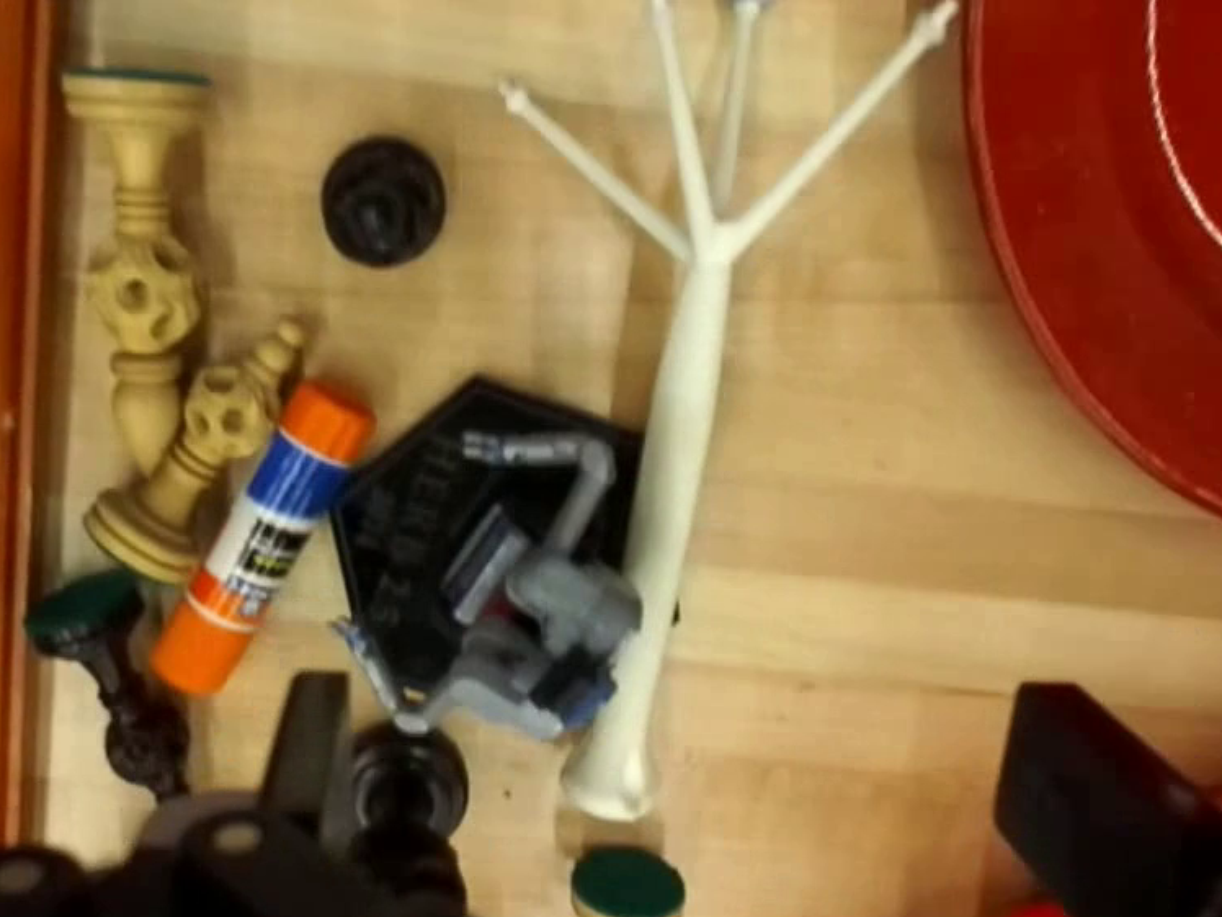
Should the red plate at (1214, 360) go down or up in the frame in order to reach the glue stick at (262, 540)?
down

If the white pronged stick at (677, 474) stays put, which way does the glue stick at (262, 540) go to reach it, right or left?
right

Which way along the image's horizontal axis does the red plate at (1214, 360) need to go to meet the glue stick at (262, 540)? Reply with left or right.
left

Does the glue stick at (262, 540) exceed the width that fits between gripper fingers opened to 2 inches?
no

